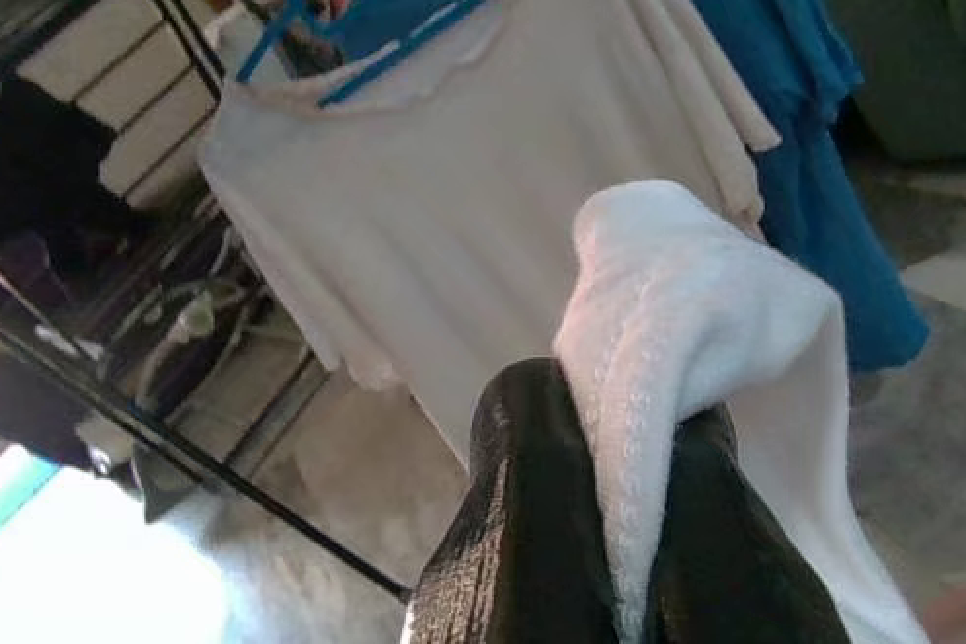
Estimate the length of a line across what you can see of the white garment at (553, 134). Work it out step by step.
Actual span ≈ 42.8 cm
Opposite edges: (291, 310), (706, 33)
Apparent span = √((706 - 291)² + (310 - 33)²) = 499 px
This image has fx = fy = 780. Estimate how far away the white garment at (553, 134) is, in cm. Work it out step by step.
Distance from the camera = focal length × actual span / apparent span = 780 × 42.8 / 499 = 66.9 cm
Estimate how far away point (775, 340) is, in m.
0.083
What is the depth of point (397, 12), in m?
0.603
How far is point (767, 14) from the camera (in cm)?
63.9
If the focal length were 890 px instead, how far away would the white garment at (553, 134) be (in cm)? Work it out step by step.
Distance from the camera = focal length × actual span / apparent span = 890 × 42.8 / 499 = 76.3 cm
